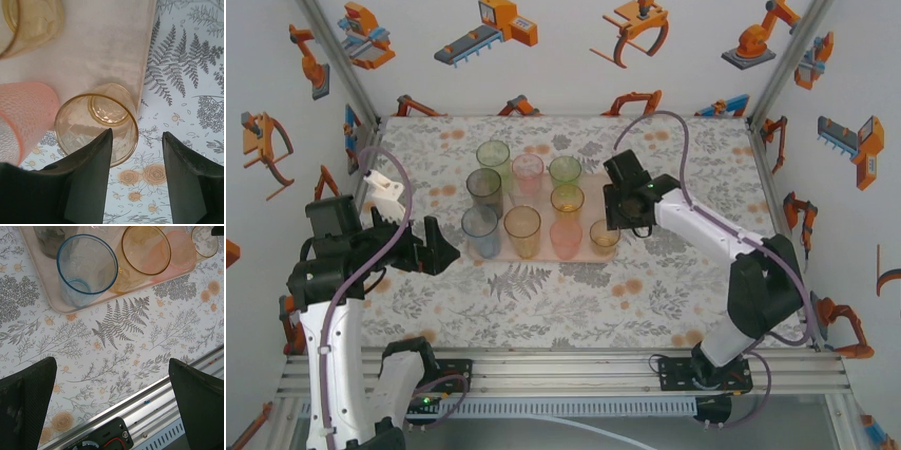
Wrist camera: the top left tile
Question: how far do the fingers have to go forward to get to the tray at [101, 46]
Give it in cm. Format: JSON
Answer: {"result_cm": 10.6}

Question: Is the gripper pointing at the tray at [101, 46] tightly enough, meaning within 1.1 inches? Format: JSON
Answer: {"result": false}

